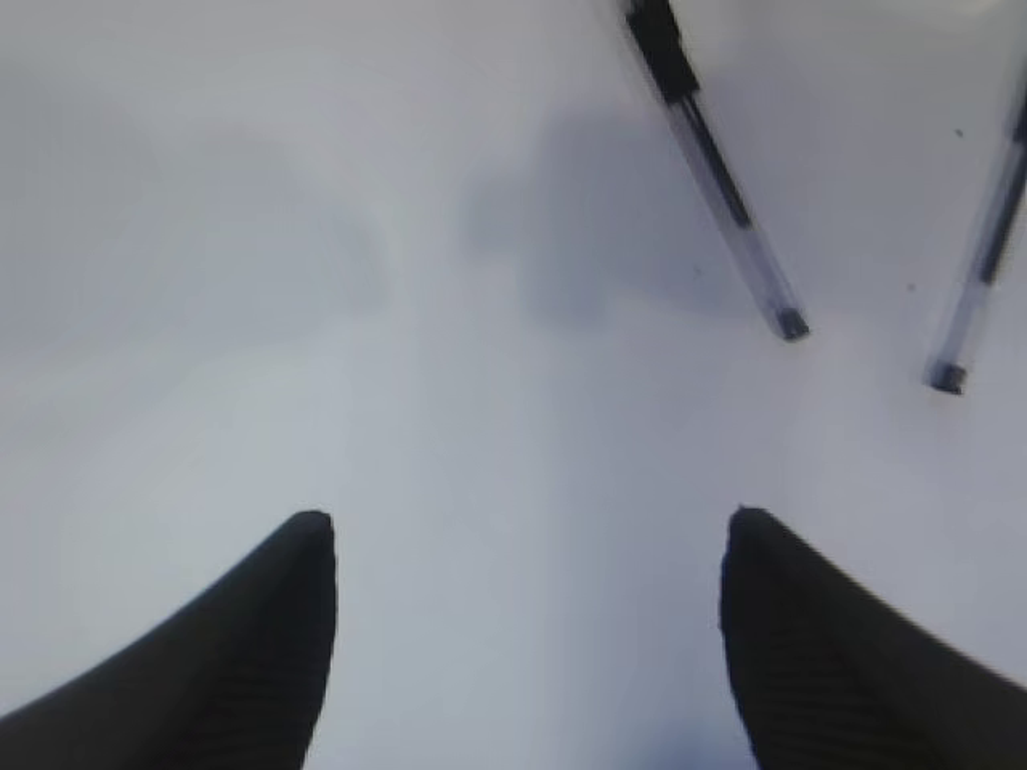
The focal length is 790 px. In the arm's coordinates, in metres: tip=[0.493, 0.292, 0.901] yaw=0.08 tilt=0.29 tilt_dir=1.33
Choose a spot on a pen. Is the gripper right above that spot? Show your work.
Pen: at (653, 28)
Going straight down, the gripper lands at: (483, 423)
Error right in the image ≈ 0.049 m
Error up in the image ≈ 0.118 m
Image right, in the arm's axes = (cos(yaw), sin(yaw)) = (cos(0.08), sin(0.08)) = (0.997, 0.080)
Image up, in the arm's axes = (-sin(yaw), cos(yaw)) = (-0.080, 0.997)
Move = error right × image right + error up × image up = 0.049 × (0.997, 0.080) + 0.118 × (-0.080, 0.997) = (0.039, 0.122) m
Target = tip + move = (0.493, 0.292) + (0.039, 0.122) = (0.532, 0.414) m
Distance to move = √(0.039² + 0.122²) = 0.128 m
Lined up (within 0.02 m)? 0.128 ≥ 0.02, so no
